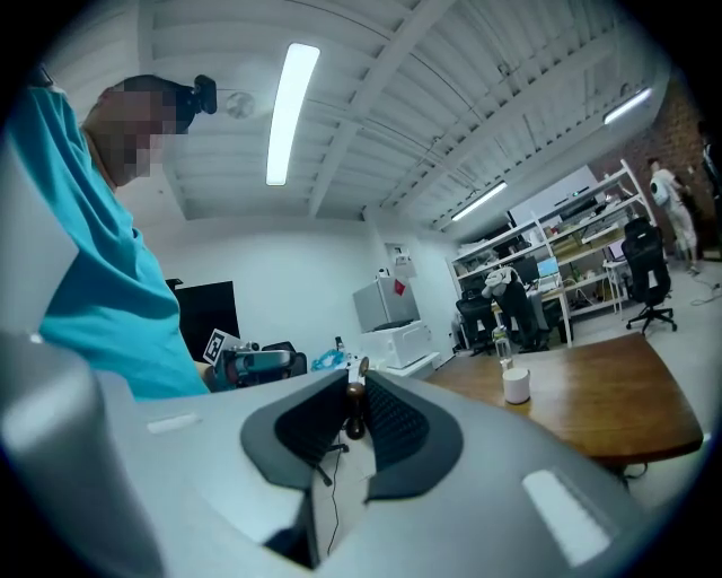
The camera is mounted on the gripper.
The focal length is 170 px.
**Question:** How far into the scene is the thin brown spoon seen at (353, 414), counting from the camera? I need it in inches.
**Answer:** 3.8 inches

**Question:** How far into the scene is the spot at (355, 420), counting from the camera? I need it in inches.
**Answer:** 3.8 inches

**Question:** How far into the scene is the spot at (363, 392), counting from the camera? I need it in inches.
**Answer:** 3.9 inches

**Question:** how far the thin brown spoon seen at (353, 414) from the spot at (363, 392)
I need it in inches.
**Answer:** 0.7 inches

